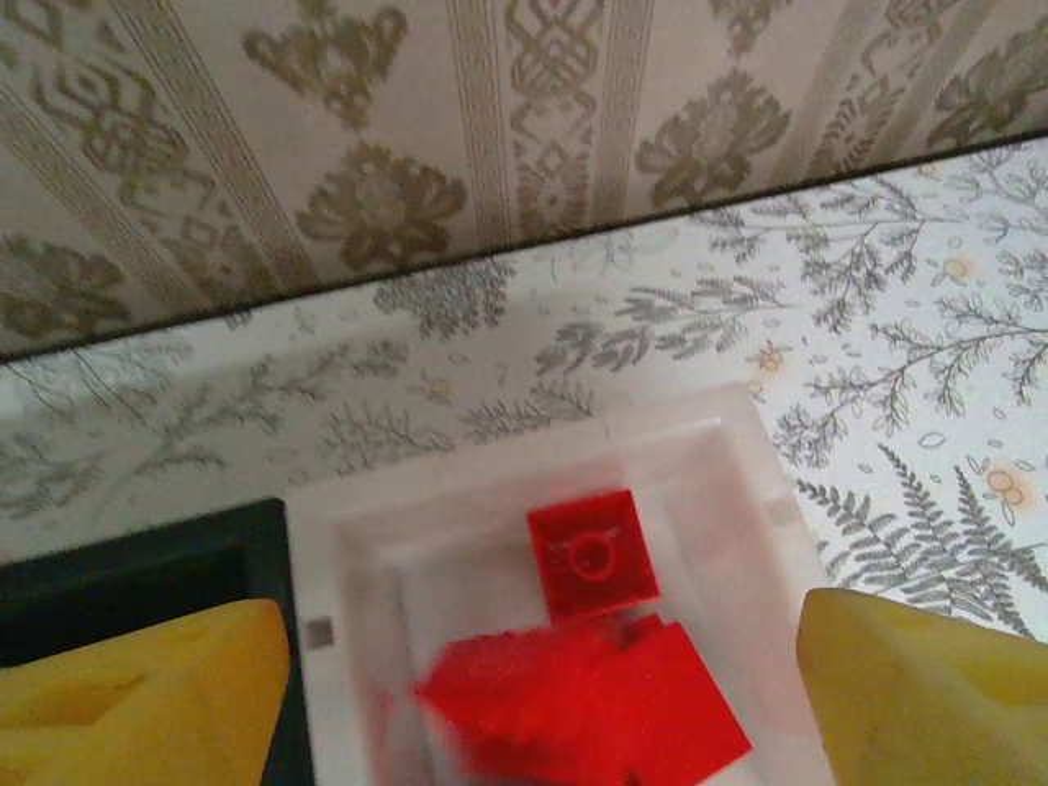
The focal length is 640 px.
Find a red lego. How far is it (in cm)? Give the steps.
Position in the image: (587, 541)
Edges: (578, 501), (606, 611)
Apparent size = sqrt((606 - 578)^2 + (611 - 501)^2) = 114 px
Actual size ≈ 3.1 cm
Depth = focal length * actual size / apparent size = 640 * 3.1 / 114 = 17.4 cm
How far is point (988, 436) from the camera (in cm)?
24.1
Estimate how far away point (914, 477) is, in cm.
23.5
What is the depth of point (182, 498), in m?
0.236
